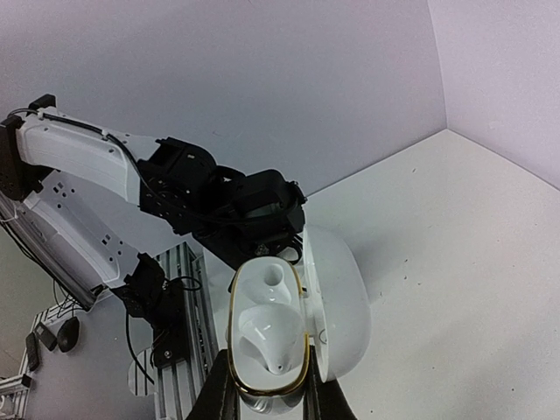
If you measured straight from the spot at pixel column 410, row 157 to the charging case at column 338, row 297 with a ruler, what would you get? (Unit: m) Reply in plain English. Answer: That's roughly 0.689 m.
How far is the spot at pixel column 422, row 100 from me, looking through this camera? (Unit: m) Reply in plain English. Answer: It's roughly 0.649 m from the lens.
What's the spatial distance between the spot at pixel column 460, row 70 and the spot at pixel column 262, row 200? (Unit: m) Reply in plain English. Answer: About 0.606 m.
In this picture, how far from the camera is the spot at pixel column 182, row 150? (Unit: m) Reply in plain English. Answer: That's 0.322 m.
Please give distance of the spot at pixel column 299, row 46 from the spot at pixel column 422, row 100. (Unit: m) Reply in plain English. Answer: That's roughly 0.344 m.
